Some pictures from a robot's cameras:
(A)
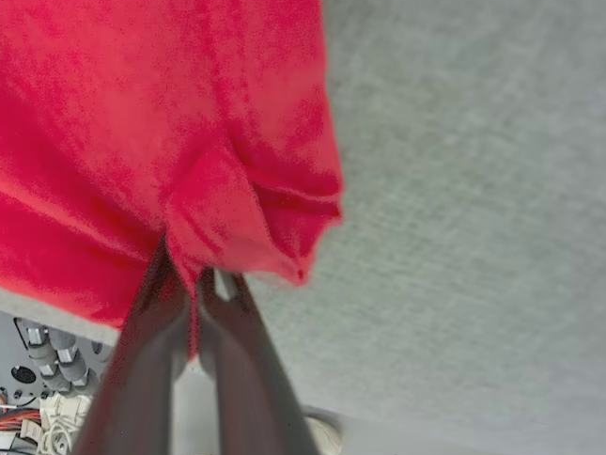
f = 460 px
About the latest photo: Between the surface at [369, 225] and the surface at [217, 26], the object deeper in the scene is the surface at [369, 225].
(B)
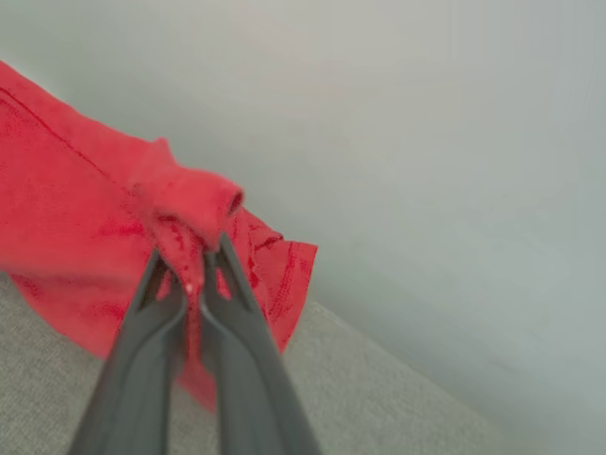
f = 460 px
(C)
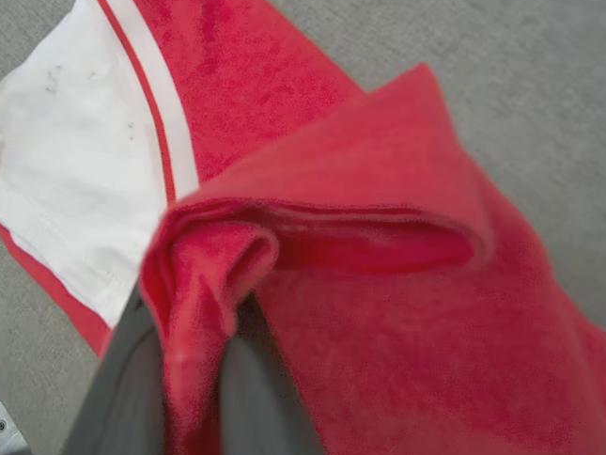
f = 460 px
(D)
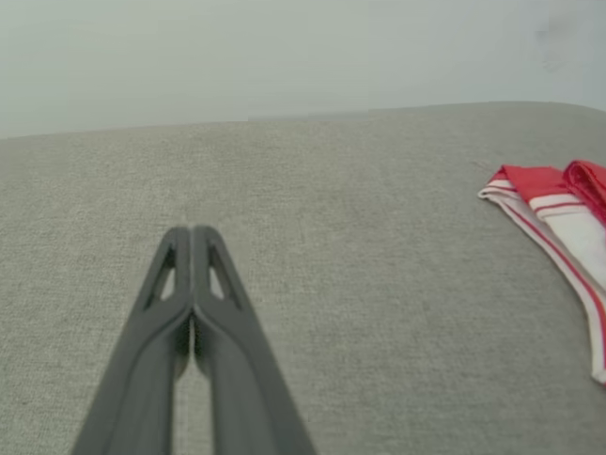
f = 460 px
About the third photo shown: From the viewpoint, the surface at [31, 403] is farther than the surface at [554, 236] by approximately 3.2 cm.
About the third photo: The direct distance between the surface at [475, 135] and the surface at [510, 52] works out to 3.5 cm.
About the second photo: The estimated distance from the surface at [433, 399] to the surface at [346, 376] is 5.9 cm.
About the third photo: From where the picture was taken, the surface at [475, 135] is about 18.9 cm away.
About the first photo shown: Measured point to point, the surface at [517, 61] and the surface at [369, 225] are 4.1 cm apart.
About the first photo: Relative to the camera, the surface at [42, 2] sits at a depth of 7.0 cm.
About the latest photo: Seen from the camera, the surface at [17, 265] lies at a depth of 26.2 cm.
